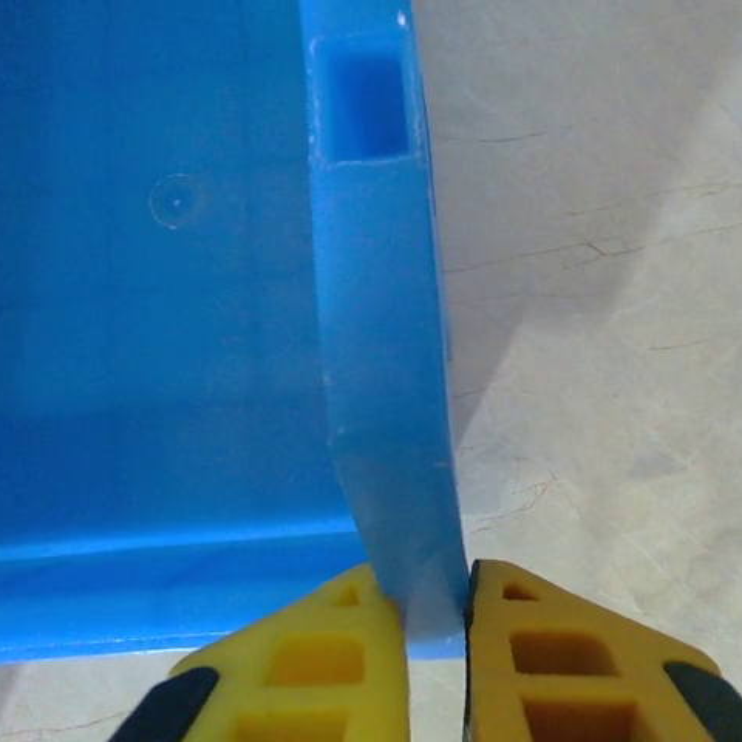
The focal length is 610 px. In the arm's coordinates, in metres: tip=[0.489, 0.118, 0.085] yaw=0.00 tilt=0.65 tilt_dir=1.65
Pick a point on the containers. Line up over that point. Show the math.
Containers: at (382, 356)
Where the gripper would land: (438, 602)
Offset right in the picture ≈ -0.002 m
Offset up in the picture ≈ 0.029 m
Picture right, in the arm's axes = (cos(yaw), sin(yaw)) = (cos(0.00), sin(0.00)) = (1.000, 0.000)
Picture up, in the arm's axes = (-sin(yaw), cos(yaw)) = (0.000, 1.000)
Move = offset right · picture right + offset up · picture up = -0.002 · (1.000, 0.000) + 0.029 · (0.000, 1.000) = (-0.002, 0.029) m
Goal = tip + move = (0.489, 0.118) + (-0.002, 0.029) = (0.487, 0.147) m
Distance to move = √((-0.002)² + 0.029²) = 0.029 m
Lined up already (within 0.02 m)? 0.029 ≥ 0.02, so no
